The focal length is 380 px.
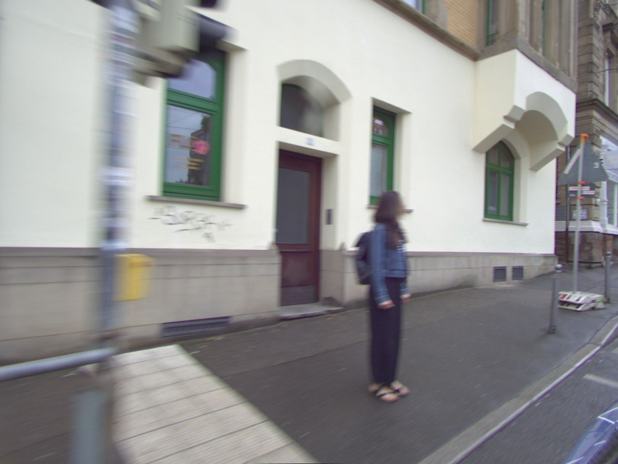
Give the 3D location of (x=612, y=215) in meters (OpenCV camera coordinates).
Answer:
(12.70, -0.66, 16.28)

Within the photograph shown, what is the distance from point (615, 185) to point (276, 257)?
57.4ft

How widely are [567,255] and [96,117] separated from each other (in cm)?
1519

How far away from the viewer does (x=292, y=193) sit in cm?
729

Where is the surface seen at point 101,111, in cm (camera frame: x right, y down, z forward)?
(-208, -117, 380)

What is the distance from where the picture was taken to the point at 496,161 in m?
10.7

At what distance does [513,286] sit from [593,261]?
22.1 feet

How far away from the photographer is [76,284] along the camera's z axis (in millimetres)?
3581

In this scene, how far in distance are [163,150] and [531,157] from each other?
31.1 feet

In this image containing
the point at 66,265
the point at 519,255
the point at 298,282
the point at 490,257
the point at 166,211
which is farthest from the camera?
the point at 519,255

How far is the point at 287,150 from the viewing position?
5.79 m

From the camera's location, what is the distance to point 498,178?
988 cm

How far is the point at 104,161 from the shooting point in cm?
382

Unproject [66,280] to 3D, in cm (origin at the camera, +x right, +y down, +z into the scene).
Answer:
(-225, 43, 352)

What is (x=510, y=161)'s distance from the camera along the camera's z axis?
10294mm

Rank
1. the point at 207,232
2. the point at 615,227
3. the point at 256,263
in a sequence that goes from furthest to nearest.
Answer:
1. the point at 615,227
2. the point at 256,263
3. the point at 207,232

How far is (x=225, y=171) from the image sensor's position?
4887mm

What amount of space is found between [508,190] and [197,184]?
882 cm

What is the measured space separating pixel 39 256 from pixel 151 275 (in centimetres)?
101

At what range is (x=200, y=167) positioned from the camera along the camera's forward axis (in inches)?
187

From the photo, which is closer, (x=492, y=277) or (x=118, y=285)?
(x=118, y=285)

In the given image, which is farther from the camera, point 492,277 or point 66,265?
point 492,277

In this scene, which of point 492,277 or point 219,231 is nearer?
point 219,231
